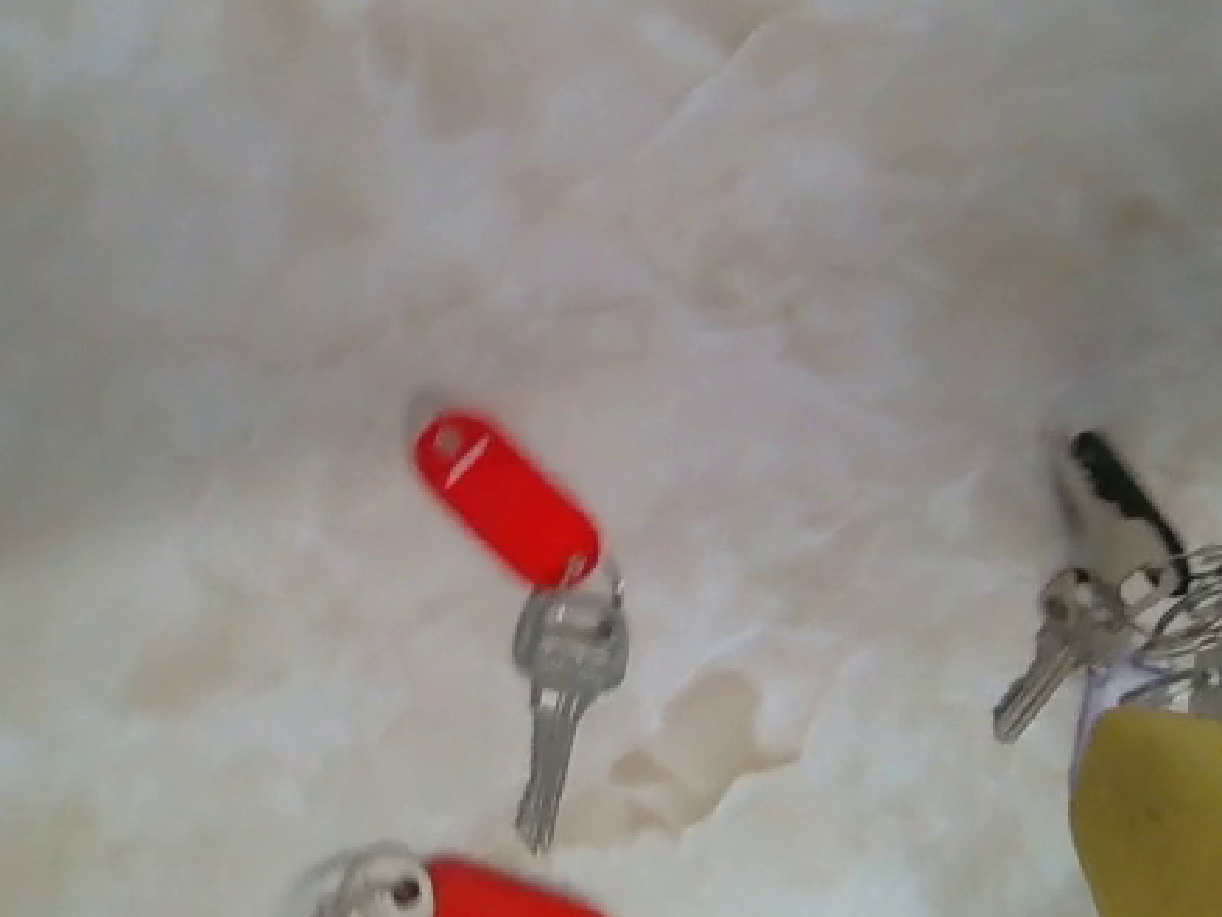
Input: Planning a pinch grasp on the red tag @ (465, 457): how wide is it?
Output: 0.8in
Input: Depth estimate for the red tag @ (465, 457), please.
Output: 9.5in
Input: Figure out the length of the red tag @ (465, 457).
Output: 1.9in
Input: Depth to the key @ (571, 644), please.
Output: 9.6in
